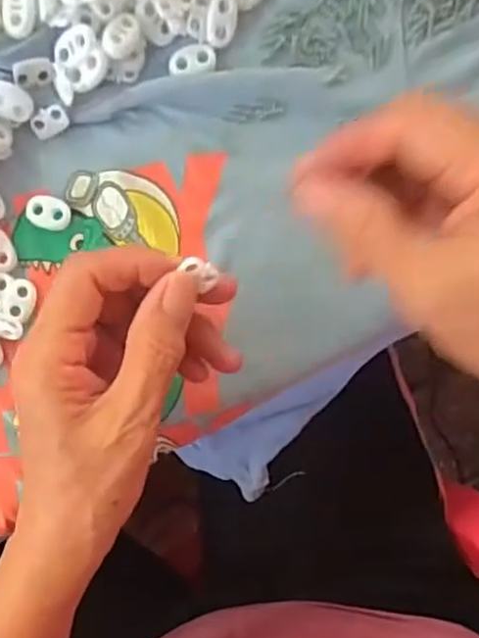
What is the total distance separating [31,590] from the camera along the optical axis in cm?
25.5

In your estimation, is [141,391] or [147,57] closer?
[141,391]

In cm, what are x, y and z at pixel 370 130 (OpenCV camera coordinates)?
(4.4, -6.3, 27.6)

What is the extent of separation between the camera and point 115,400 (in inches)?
9.97

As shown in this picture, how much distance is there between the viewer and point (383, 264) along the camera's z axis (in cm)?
27.4

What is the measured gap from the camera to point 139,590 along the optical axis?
0.484 meters

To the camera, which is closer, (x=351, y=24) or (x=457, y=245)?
(x=457, y=245)

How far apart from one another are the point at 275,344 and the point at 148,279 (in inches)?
3.97

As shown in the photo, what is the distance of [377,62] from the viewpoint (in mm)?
372

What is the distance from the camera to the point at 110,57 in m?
0.344

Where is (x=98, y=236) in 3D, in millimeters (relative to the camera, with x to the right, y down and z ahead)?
(-74, -39, 351)

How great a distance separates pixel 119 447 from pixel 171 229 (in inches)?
5.37

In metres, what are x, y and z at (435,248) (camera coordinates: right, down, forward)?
(0.067, -0.021, 0.267)

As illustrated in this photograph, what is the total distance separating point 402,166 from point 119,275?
108 millimetres

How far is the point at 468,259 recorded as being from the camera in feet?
0.867

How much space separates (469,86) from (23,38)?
211 mm

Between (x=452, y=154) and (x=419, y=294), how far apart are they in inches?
1.84

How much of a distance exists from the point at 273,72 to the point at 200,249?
0.088 m

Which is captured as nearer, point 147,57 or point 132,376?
point 132,376

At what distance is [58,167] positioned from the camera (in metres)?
0.353

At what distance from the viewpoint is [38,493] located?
260 millimetres
